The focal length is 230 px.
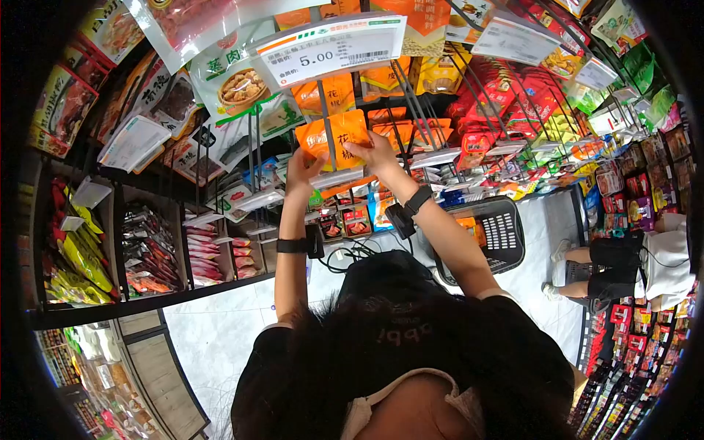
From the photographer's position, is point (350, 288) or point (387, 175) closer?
point (387, 175)

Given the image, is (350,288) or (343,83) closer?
(343,83)

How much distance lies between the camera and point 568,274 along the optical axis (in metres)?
1.253

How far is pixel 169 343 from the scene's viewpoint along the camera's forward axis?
126.6 centimetres

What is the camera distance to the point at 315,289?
1.407 m

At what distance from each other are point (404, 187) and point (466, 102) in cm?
37.7

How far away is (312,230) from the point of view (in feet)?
1.379

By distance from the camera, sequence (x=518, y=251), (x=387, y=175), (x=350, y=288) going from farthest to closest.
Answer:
(x=518, y=251), (x=350, y=288), (x=387, y=175)

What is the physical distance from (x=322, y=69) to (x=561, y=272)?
2.165 m

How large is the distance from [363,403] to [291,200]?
0.325 metres

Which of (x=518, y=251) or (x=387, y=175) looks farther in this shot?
(x=518, y=251)

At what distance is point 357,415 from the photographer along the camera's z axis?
0.125 meters

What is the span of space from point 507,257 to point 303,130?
118.9cm

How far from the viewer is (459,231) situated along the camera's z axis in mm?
349

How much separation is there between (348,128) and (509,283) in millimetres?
1612

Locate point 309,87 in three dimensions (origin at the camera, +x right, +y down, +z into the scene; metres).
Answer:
(-0.109, -0.289, 0.405)

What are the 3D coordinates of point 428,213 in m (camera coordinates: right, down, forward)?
(0.117, -0.019, 0.378)

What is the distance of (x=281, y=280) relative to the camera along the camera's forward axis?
379mm

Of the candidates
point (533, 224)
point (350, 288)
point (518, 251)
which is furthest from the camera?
point (533, 224)

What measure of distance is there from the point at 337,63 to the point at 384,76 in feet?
1.472

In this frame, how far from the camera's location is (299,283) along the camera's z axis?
388 millimetres

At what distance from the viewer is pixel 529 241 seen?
1377 mm

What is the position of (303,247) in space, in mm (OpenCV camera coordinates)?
(-104, 43, 397)
